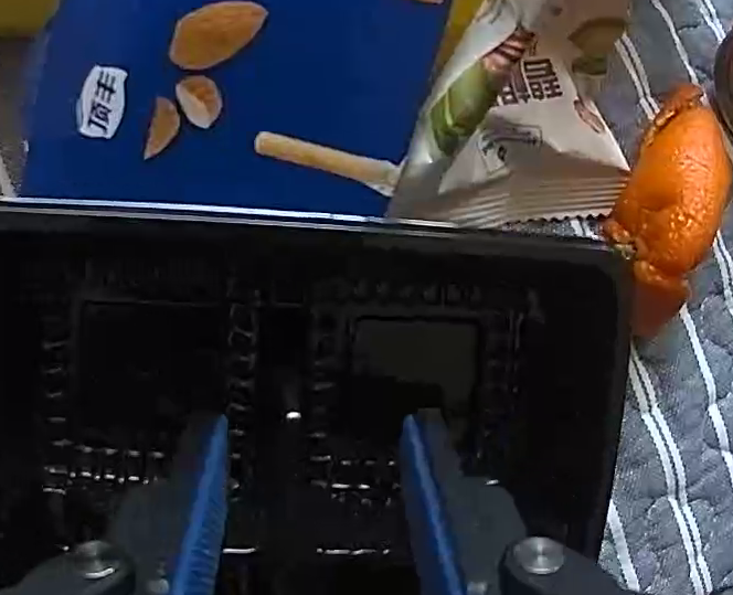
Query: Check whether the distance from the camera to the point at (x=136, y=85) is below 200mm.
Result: Yes
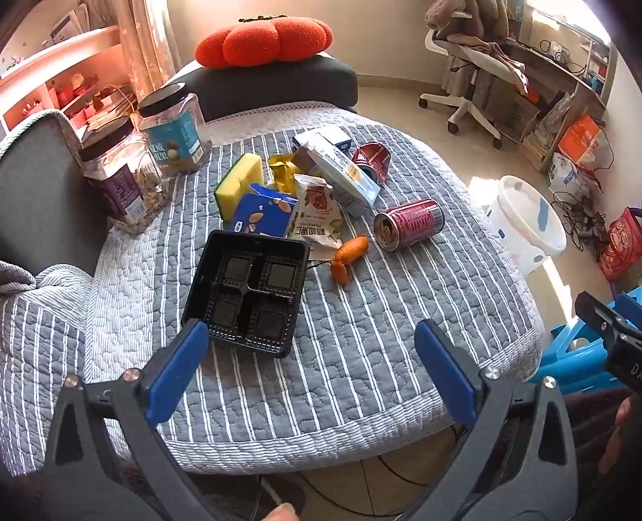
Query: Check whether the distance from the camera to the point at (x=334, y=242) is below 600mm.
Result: Yes
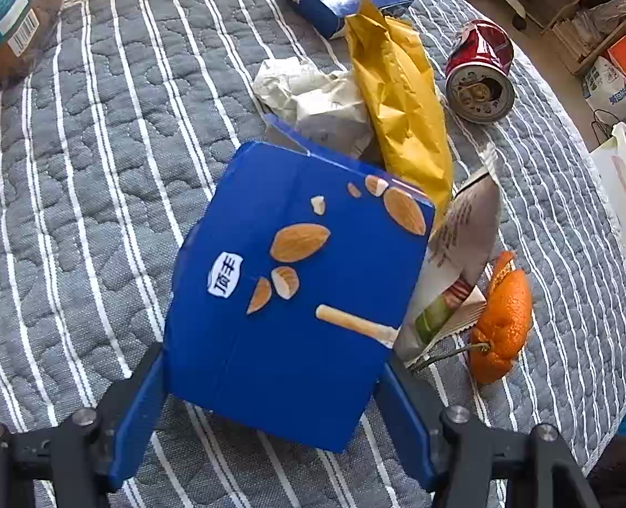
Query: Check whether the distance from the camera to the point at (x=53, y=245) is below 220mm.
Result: Yes
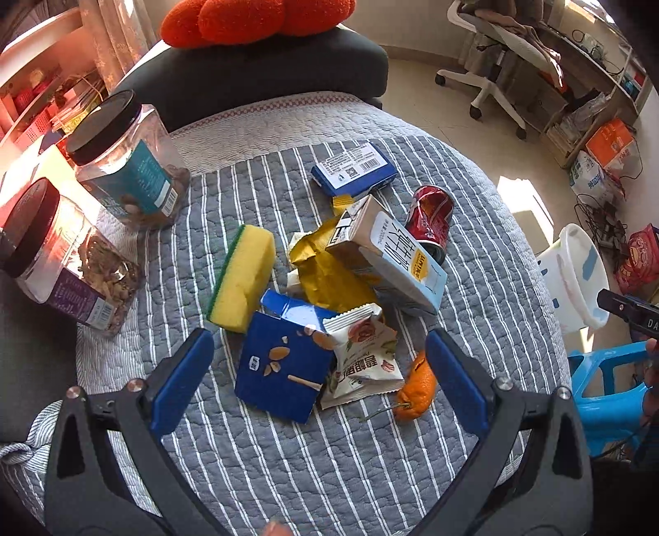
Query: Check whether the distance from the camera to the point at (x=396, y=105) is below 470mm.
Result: No
